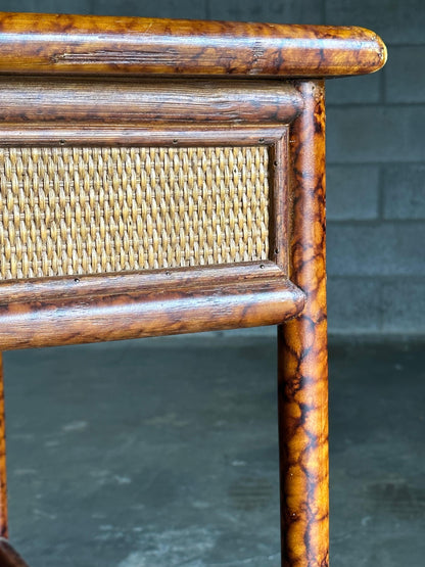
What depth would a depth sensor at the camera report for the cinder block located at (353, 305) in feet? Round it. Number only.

16

